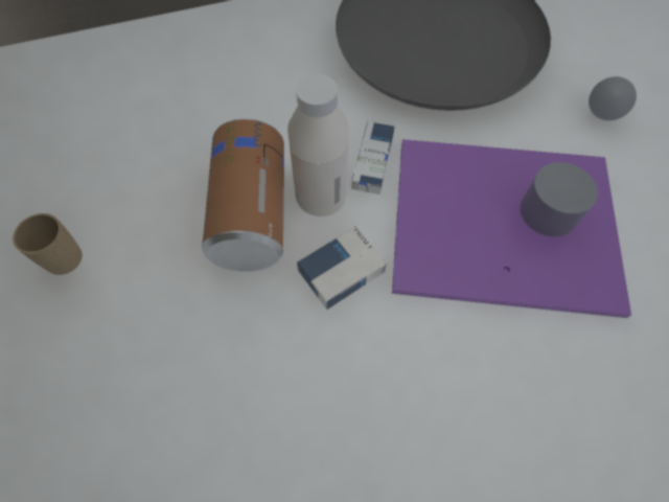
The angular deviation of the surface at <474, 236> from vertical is 90°.
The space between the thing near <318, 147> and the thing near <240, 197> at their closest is 0.8cm.
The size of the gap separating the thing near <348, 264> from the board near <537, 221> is 0.7cm.
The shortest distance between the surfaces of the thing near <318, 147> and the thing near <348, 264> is 3.0cm.
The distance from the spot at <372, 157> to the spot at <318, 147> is 11.2cm.
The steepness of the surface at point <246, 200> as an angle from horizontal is 11°.
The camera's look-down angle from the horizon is 62°.
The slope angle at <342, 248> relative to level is 0°.
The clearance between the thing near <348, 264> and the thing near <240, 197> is 1.3cm.
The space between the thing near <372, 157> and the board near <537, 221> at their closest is 1.0cm.
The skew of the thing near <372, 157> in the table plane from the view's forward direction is 13°.
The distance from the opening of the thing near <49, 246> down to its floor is 4.3cm.
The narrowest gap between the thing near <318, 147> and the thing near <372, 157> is 0.5cm.
